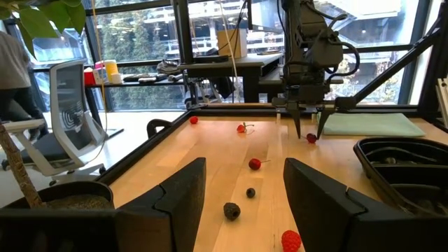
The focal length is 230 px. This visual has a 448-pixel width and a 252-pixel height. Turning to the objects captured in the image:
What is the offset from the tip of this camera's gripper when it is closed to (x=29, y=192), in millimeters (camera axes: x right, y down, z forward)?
(-194, 41, 100)

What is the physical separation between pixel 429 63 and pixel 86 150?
211.1 cm

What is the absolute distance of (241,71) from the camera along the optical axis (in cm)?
121.0

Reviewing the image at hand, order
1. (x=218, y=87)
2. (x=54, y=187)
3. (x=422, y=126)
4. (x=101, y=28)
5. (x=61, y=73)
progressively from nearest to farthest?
(x=54, y=187) < (x=422, y=126) < (x=61, y=73) < (x=218, y=87) < (x=101, y=28)

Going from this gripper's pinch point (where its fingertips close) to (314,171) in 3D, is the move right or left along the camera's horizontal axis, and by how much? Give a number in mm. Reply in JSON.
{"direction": "right", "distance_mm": 25}

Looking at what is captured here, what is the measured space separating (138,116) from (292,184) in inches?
147.98

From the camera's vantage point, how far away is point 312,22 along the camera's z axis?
1.762 ft

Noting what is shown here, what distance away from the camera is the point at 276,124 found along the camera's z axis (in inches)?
28.55

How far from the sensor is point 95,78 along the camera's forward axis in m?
2.40

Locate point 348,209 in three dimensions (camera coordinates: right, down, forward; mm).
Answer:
(33, 22, 61)

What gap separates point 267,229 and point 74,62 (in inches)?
75.22

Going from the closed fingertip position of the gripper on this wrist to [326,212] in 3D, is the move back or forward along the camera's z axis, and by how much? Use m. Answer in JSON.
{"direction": "back", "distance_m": 0.039}

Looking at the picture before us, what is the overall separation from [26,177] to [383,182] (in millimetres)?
433

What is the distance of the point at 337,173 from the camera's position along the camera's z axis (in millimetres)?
445

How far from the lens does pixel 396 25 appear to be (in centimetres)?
269.5

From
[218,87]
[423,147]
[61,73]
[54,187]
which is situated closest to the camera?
[54,187]

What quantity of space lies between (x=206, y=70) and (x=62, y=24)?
1.07 meters

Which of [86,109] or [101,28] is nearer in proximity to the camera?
[86,109]

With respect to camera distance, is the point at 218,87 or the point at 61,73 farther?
the point at 218,87

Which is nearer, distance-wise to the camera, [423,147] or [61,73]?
[423,147]

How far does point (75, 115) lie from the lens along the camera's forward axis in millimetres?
1766

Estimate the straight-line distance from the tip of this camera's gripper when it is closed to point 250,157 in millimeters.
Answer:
425

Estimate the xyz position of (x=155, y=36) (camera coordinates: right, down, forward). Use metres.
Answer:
(-1.007, -1.324, 3.232)

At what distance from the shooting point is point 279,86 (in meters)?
1.17

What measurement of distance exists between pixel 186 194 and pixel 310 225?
1.81 inches

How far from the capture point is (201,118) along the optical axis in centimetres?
84.3

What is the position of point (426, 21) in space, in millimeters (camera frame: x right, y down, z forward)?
(2289, -1223, 2563)
